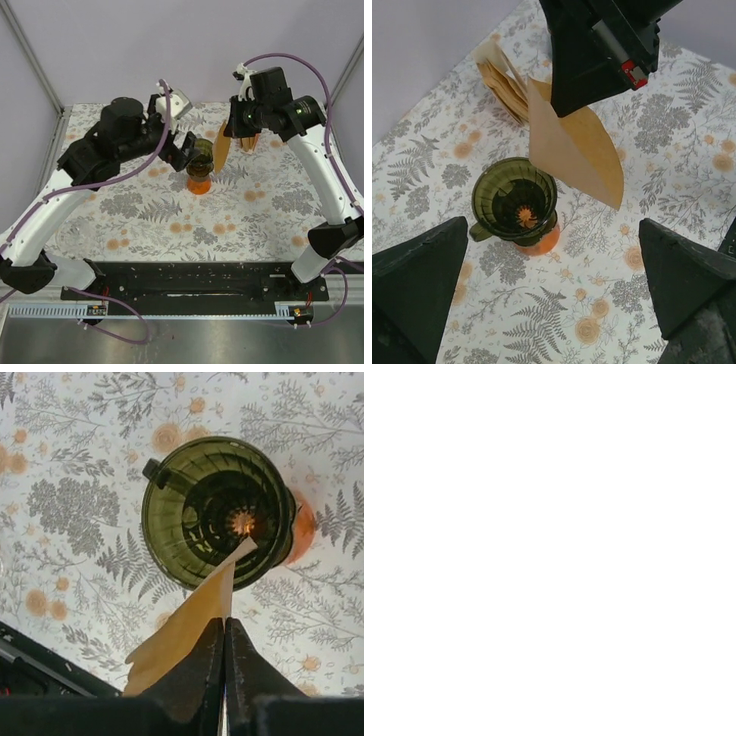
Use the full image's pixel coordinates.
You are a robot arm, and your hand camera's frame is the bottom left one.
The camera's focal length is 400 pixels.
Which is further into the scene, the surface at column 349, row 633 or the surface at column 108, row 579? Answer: surface at column 108, row 579
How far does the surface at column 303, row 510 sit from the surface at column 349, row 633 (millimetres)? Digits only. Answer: 147
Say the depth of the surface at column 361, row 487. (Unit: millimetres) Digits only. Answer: 418
